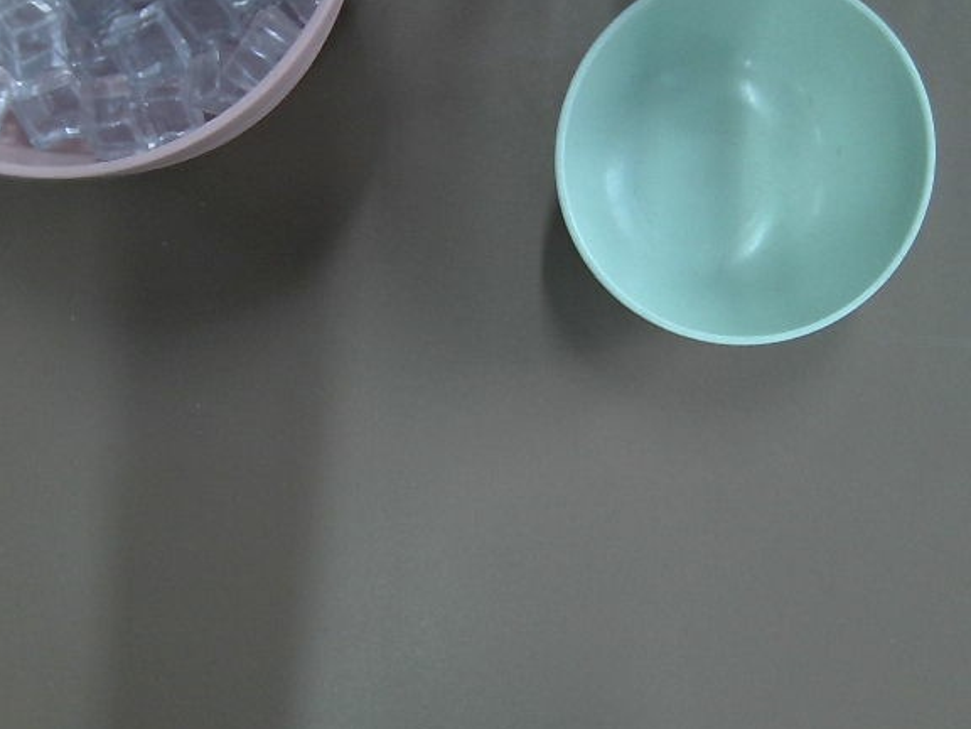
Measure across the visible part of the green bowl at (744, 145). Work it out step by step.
True span ≈ 13.8 cm
Edge pixels: (555, 155), (934, 155)
Span in pixels = 934 - 555 = 379 px
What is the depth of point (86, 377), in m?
0.343
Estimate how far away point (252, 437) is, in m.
0.343
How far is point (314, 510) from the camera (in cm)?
34.4
